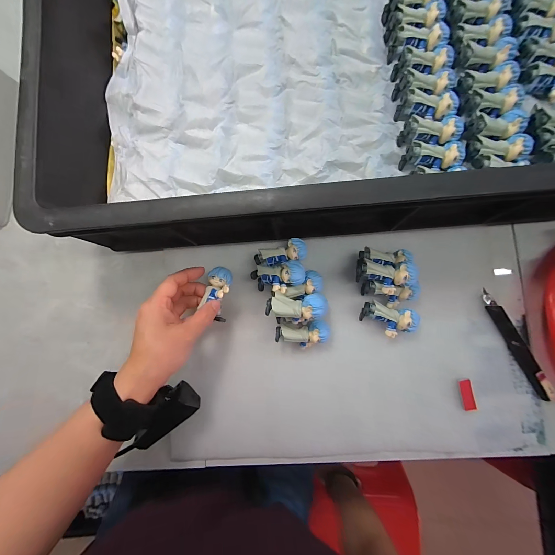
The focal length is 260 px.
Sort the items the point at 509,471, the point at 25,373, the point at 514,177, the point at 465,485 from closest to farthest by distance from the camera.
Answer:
the point at 514,177, the point at 25,373, the point at 509,471, the point at 465,485

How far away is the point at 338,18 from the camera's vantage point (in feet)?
1.020

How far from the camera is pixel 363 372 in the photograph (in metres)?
0.315

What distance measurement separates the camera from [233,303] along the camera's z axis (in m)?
0.328

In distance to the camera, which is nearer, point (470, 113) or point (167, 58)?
point (470, 113)

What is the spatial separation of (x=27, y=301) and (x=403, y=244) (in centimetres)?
51.5

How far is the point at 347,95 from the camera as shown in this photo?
1.008ft

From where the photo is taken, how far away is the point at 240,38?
0.322 meters

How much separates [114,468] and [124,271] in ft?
0.786

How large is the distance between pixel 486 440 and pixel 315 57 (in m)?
0.495

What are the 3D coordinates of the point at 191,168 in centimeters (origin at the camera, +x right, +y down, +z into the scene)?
(-10.3, -13.1, 31.1)

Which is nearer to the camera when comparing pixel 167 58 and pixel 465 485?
pixel 167 58

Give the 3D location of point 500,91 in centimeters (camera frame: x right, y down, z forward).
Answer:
(23.9, -20.0, 27.8)

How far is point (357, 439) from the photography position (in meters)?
0.303

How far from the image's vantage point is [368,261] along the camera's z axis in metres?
0.277

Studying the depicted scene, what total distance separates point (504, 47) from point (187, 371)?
1.676 feet

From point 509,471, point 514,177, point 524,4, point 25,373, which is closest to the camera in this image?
point 514,177

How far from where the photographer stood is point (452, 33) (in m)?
0.291

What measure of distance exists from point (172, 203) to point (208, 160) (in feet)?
0.398

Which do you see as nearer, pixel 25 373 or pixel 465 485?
pixel 25 373

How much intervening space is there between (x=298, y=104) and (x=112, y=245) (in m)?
0.287

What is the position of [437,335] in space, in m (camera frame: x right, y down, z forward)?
(0.192, 0.069, 0.311)

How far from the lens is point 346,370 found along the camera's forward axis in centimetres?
31.5
